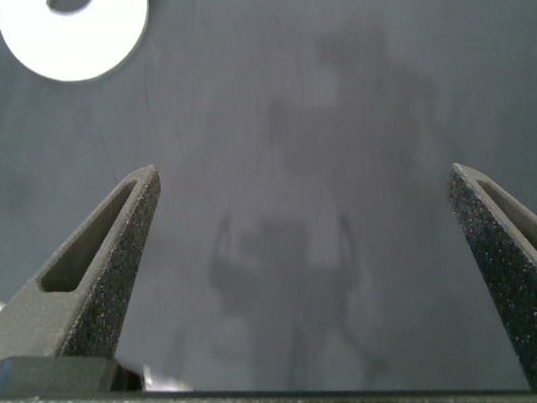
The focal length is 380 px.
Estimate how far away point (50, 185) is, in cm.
33.9
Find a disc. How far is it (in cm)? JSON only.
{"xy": [65, 48], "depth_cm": 33.3}
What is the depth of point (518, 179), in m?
0.330
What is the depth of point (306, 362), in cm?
33.1
